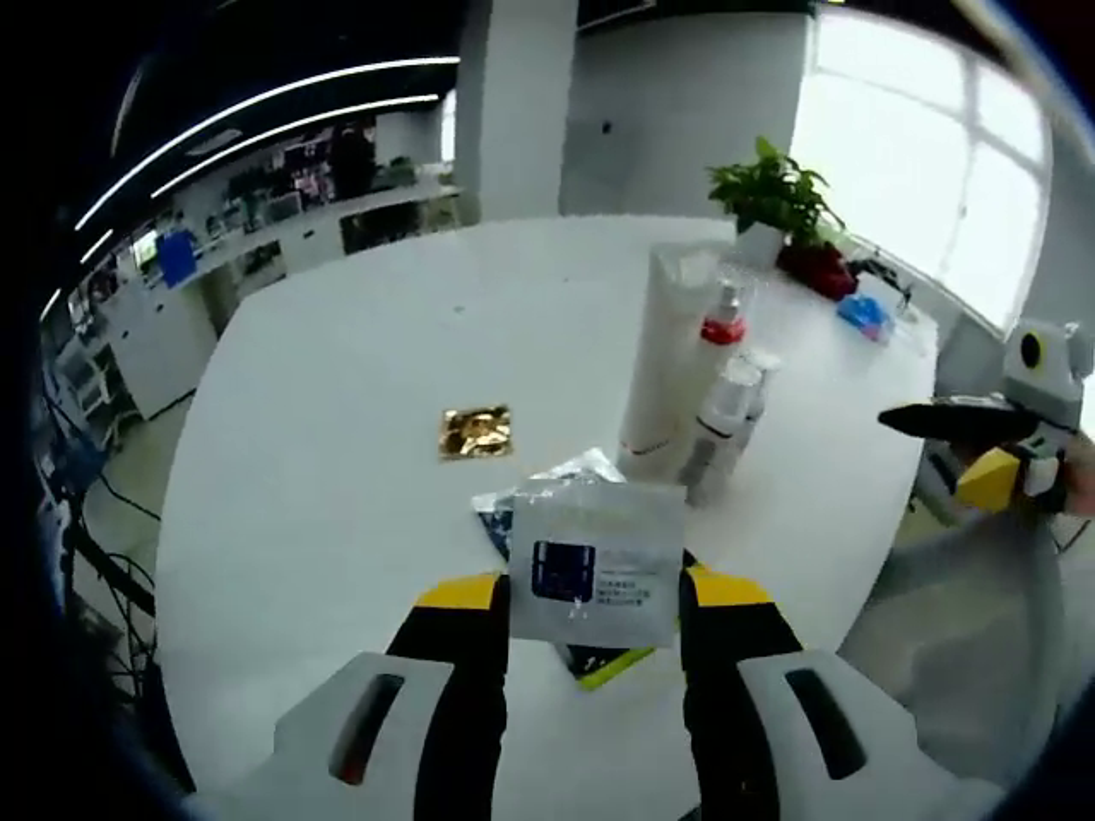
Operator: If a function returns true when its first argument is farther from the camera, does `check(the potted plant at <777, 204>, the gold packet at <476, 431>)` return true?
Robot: Yes.
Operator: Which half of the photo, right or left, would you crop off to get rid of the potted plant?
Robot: Right.
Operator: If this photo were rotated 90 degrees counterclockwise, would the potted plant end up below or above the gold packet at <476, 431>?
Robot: Above.
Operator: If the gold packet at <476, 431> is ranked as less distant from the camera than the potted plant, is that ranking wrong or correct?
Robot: Correct.
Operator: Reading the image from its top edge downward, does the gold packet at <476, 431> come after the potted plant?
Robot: Yes.
